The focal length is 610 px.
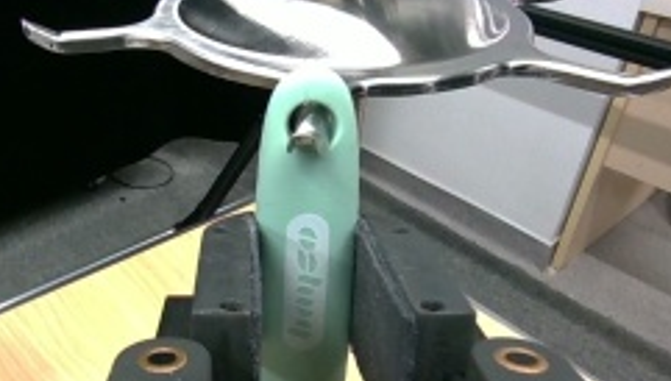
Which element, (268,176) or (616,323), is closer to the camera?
(268,176)

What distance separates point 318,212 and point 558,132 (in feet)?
5.027

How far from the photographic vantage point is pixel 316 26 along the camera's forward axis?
12.0 cm

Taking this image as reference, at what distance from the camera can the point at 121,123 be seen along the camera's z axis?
170.3 centimetres

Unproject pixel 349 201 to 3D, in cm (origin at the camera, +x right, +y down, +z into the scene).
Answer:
(0.2, 0.2, 10.2)

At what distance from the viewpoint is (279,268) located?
0.342ft

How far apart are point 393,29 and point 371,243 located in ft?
0.151

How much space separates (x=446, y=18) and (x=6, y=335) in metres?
0.558

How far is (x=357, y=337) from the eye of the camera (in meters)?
0.104

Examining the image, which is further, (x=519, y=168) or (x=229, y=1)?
(x=519, y=168)

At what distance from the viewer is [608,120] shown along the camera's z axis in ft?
4.791

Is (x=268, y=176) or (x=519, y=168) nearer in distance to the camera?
(x=268, y=176)

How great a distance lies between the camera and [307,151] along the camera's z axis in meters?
0.096

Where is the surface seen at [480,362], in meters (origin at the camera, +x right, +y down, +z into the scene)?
(0.016, 0.020, 0.070)

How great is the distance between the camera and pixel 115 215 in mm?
1689

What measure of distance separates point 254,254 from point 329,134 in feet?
0.072

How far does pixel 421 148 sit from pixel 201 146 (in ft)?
2.473

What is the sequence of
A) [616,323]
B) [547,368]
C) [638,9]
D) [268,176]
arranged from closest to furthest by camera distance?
[547,368]
[268,176]
[638,9]
[616,323]

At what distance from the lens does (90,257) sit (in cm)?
152.4

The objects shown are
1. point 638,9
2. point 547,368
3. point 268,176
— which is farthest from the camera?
point 638,9

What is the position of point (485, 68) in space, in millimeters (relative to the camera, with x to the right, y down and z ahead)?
(27, -22, 117)

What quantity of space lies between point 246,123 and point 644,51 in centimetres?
125.0

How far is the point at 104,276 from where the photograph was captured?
0.621 m
